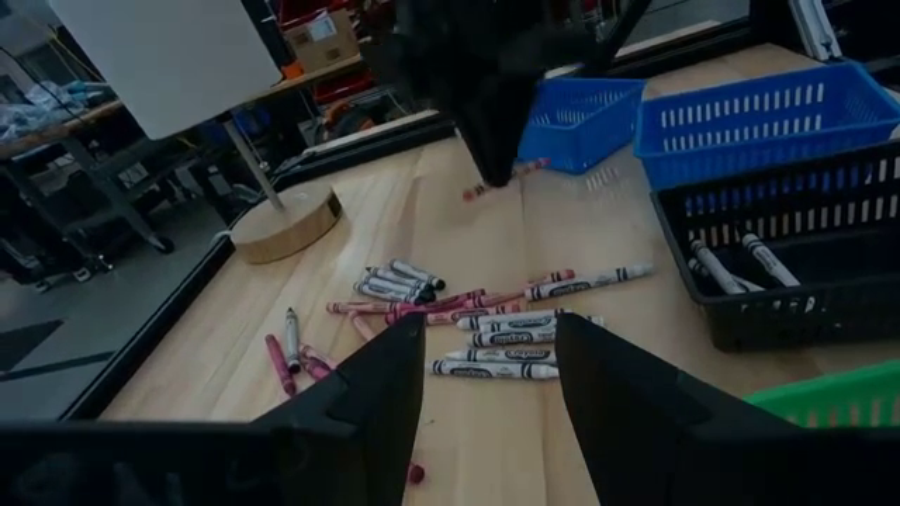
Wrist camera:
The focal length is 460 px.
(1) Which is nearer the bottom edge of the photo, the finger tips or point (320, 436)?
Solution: Point (320, 436) is nearer the bottom of the photo than the finger tips.
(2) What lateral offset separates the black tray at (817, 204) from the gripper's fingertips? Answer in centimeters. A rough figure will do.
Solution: About 22 cm to the right.
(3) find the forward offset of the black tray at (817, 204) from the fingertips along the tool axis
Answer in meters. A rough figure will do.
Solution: Roughly 0.18 m.
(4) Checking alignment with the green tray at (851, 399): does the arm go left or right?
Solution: The green tray at (851, 399)? right.
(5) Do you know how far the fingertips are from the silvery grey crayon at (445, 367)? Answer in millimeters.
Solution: About 199 mm from the silvery grey crayon at (445, 367).
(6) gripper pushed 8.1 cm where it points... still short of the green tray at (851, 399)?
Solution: No.
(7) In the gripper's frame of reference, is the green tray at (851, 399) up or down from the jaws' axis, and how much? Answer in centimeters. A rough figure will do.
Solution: The gripper's vertical error to the green tray at (851, 399), expressed in its own frame, is 5 cm down.
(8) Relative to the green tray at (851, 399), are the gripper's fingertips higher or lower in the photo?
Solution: In the photo, the gripper's fingertips appear higher than the green tray at (851, 399).
